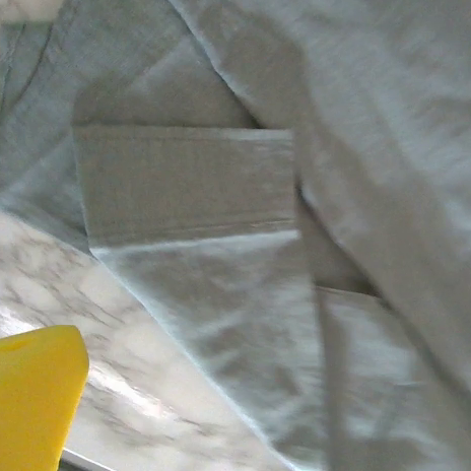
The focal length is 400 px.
What is the depth value of the cloth located at (340,181) in millimeters?
about 266 mm
In which direction and by how much should the end effector translate sideways to align with the cloth located at (340,181) in millimeters?
35 mm right
